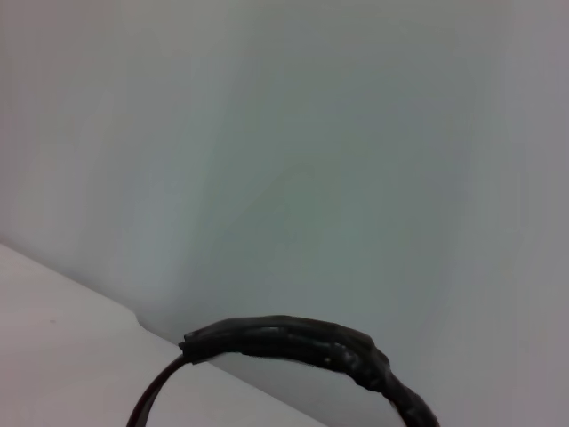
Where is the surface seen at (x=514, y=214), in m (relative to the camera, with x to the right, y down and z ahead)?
(0.179, 0.000, 0.435)

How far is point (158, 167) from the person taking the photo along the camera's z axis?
0.62 meters

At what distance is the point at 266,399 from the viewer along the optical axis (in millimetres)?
488

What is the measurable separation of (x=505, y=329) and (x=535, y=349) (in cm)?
2.6

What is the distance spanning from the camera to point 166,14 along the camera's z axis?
0.61 meters

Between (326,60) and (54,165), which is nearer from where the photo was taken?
(326,60)

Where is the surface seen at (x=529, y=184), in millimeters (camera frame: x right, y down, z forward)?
(189, -24, 430)

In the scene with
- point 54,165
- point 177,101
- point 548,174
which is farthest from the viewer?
point 54,165

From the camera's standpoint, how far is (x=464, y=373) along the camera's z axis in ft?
1.49

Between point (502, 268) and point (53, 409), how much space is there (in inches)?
14.17

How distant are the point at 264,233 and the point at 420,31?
24.0cm

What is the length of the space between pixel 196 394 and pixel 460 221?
10.60 inches

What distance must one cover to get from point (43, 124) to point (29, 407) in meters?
0.45

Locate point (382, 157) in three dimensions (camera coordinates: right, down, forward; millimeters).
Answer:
(84, -52, 488)

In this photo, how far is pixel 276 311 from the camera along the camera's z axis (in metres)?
0.55

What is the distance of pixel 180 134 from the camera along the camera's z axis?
606mm

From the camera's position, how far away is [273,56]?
1.783ft

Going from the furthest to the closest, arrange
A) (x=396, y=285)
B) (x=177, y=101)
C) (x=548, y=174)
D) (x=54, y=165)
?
1. (x=54, y=165)
2. (x=177, y=101)
3. (x=396, y=285)
4. (x=548, y=174)

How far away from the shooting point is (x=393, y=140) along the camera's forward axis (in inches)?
19.00

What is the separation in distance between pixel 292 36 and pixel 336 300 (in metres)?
0.26

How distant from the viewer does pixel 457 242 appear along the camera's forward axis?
456 mm

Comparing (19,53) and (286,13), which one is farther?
(19,53)

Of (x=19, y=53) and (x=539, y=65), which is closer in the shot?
(x=539, y=65)
